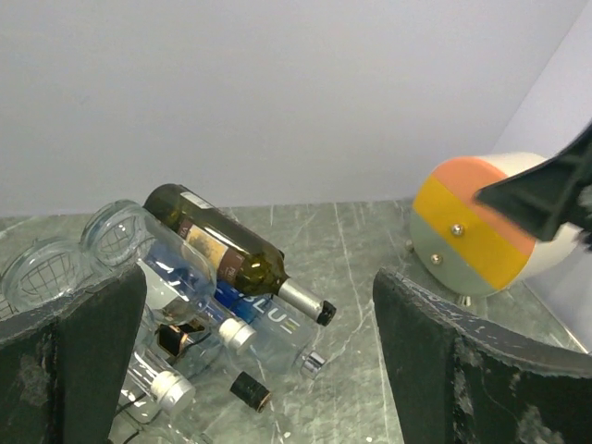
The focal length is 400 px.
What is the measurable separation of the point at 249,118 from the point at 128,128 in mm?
205

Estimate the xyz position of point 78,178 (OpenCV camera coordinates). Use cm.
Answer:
(-37.7, -7.4, 66.8)

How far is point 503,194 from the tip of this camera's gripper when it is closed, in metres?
0.280

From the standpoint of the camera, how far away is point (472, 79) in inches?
31.87

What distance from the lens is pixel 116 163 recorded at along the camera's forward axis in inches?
26.55

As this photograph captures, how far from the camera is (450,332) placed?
8.8 centimetres

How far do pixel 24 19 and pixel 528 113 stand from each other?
0.943m

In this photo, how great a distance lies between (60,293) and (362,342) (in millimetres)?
444

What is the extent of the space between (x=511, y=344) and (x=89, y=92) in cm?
65.5

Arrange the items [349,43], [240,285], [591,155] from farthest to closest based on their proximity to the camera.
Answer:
1. [349,43]
2. [240,285]
3. [591,155]

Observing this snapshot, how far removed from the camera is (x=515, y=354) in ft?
0.236

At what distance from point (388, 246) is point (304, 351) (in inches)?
14.50

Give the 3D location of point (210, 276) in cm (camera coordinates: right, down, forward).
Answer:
(-10.1, 6.4, 46.7)

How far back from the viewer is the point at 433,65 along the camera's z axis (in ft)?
2.481

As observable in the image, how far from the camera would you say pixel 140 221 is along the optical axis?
49.3 cm

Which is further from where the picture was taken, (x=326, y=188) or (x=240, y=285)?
(x=326, y=188)

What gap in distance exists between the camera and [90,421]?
100 mm

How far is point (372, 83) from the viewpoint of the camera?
74.1 centimetres

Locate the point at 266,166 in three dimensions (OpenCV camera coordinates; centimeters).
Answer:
(-5.8, -11.0, 78.5)

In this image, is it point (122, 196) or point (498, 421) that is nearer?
point (498, 421)

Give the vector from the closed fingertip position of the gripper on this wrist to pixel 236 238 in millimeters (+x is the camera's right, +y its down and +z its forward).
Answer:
(-62, 2, 356)

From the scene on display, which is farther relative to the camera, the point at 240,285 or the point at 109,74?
the point at 109,74

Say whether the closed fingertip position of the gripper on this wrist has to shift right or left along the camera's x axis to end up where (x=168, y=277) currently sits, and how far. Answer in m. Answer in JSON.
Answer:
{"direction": "left", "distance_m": 0.138}

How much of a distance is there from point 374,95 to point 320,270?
0.342m

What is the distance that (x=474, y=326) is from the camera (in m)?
0.091

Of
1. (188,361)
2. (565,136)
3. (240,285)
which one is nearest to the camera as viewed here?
(240,285)

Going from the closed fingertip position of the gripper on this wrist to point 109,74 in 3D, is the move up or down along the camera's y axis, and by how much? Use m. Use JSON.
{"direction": "up", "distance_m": 0.238}
